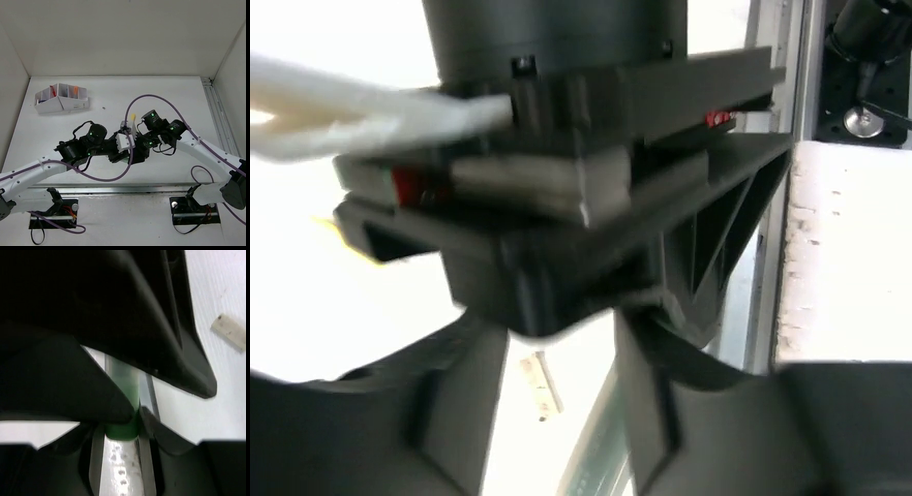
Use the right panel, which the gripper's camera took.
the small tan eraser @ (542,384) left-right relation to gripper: Left
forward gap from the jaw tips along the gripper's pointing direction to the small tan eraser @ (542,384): 4.3 centimeters
